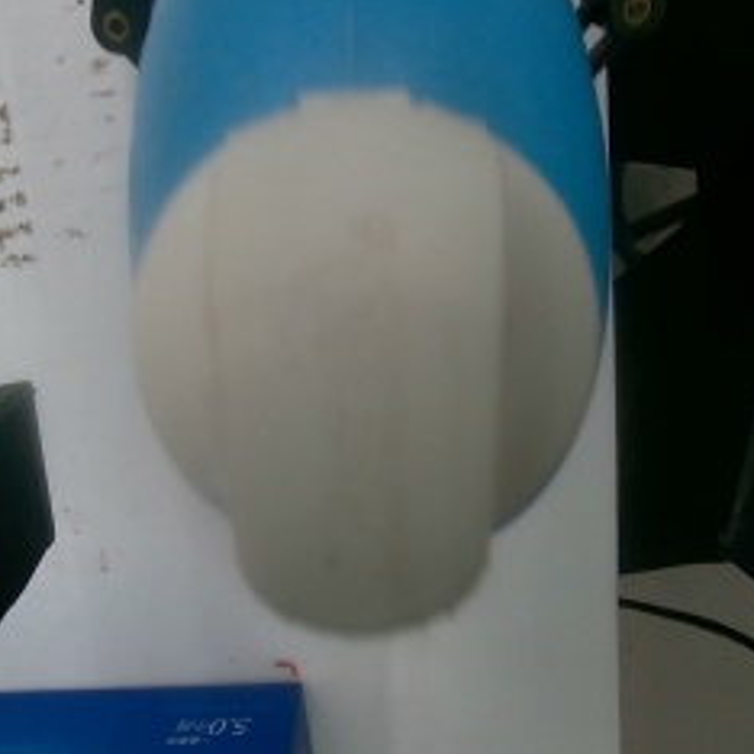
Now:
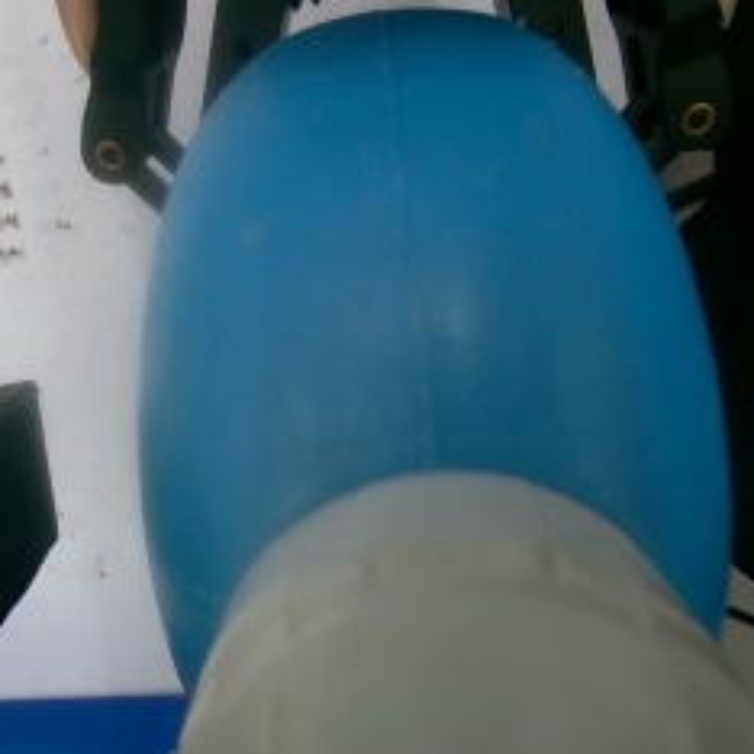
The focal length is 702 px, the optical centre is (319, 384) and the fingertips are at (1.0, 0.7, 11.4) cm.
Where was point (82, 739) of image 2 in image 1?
[81, 731]
